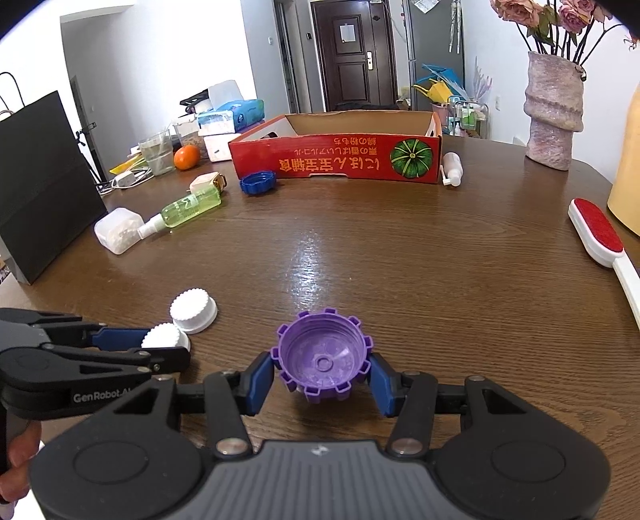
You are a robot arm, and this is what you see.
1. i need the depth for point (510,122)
about 118.0 centimetres
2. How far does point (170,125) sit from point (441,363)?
about 77.3 centimetres
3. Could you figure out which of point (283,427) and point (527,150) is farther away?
point (527,150)
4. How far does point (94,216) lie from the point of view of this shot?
about 48.8 centimetres
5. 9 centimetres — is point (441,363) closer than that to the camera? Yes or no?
no
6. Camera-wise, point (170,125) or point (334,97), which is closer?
point (170,125)
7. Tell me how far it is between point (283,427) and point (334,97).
about 497.9 centimetres
